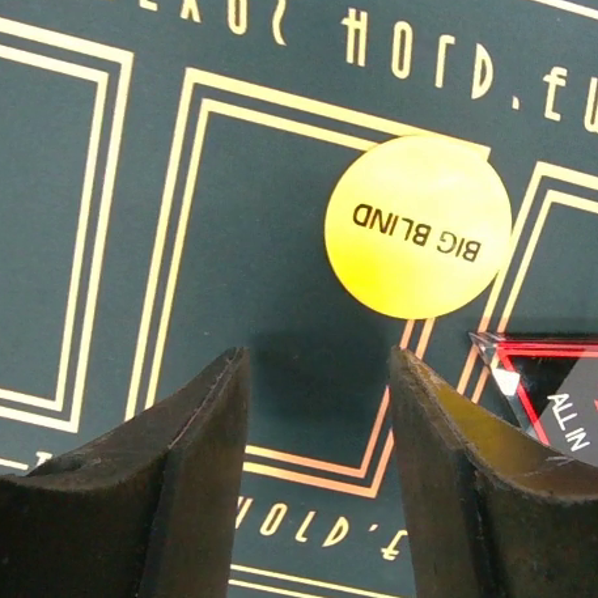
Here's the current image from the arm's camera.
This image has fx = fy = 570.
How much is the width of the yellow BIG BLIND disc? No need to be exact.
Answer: Approximately 5 centimetres
